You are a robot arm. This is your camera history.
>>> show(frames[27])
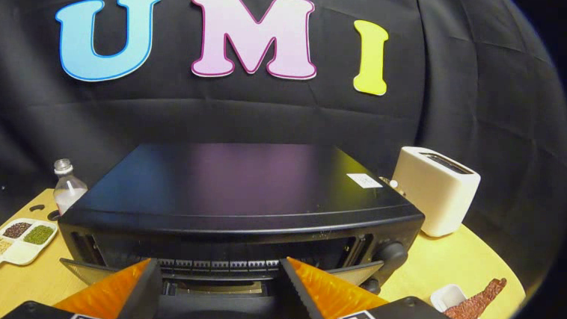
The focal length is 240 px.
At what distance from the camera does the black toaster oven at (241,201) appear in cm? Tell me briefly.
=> Close to 19.7 centimeters.
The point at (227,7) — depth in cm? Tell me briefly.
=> The point at (227,7) sits about 55.8 centimeters away.
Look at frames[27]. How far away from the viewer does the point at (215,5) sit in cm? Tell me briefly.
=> Roughly 54.6 centimeters.
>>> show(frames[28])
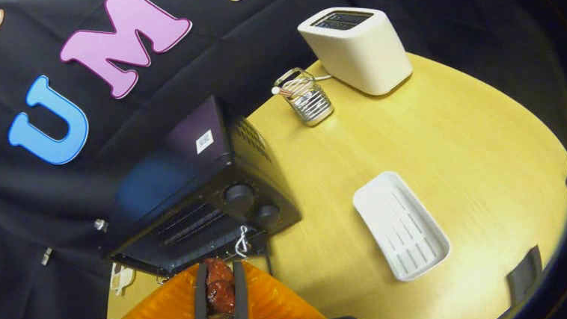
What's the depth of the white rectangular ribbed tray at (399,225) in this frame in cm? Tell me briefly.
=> I'd estimate 28.3 centimeters.
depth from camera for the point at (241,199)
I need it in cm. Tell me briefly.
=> The camera is 29.6 centimeters from the point at (241,199).
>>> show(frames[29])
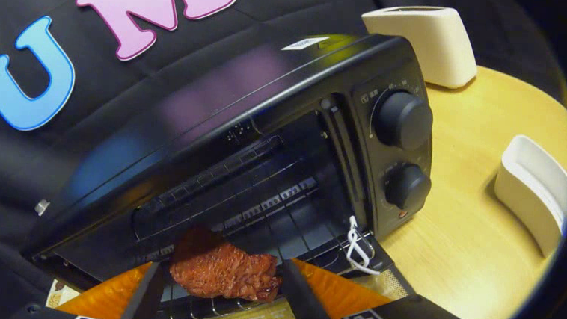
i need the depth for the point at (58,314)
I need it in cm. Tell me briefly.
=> Depth: 4.2 centimeters.
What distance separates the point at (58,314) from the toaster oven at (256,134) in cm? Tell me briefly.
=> Best guess: 12.3 centimeters.
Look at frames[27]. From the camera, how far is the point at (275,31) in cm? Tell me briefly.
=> About 63.1 centimeters.
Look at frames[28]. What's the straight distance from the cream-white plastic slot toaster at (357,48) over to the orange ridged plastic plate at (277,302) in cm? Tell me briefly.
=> That's roughly 42.6 centimeters.
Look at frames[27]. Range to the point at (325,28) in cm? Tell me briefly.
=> About 68.1 centimeters from the camera.
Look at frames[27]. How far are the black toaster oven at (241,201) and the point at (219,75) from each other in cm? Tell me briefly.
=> The distance is about 54.1 centimeters.
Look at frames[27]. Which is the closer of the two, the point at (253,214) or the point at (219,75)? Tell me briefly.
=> the point at (253,214)
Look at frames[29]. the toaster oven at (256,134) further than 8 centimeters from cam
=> yep
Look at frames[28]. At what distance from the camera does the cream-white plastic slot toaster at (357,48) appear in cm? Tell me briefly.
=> Somewhere near 37.2 centimeters.
